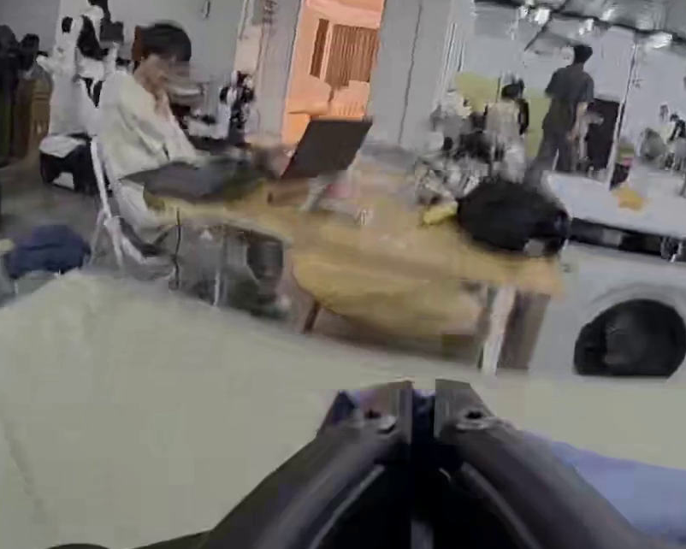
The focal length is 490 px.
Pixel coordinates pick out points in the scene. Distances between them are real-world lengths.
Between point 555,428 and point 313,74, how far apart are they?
599.9 centimetres

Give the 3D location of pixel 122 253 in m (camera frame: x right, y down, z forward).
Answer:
(-0.795, -0.047, 1.670)

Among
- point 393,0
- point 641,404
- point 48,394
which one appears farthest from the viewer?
point 393,0

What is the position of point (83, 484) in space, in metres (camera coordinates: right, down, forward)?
(-0.328, 0.275, 0.539)

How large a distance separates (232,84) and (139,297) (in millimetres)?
2795

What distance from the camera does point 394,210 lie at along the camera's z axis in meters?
1.287

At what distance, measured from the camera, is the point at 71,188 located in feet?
10.413

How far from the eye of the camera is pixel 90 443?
608 mm

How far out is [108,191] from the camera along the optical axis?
64.50 inches

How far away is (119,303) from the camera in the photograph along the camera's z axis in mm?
972

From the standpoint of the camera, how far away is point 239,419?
2.390ft

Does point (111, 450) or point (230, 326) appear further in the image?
point (230, 326)

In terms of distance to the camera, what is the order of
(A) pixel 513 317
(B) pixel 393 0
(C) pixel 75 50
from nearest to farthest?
(A) pixel 513 317
(C) pixel 75 50
(B) pixel 393 0

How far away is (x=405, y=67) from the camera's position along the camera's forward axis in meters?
5.621

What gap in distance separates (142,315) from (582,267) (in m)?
1.037

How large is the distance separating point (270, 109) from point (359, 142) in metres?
5.021

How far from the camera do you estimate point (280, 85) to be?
596.7 cm

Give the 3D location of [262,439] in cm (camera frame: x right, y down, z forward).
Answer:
(-12.1, 24.4, 69.5)

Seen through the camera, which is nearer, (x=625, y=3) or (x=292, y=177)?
(x=292, y=177)

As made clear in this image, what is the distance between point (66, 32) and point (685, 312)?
371.4cm

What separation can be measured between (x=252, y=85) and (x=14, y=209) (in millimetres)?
2007

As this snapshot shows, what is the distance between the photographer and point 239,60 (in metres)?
5.484
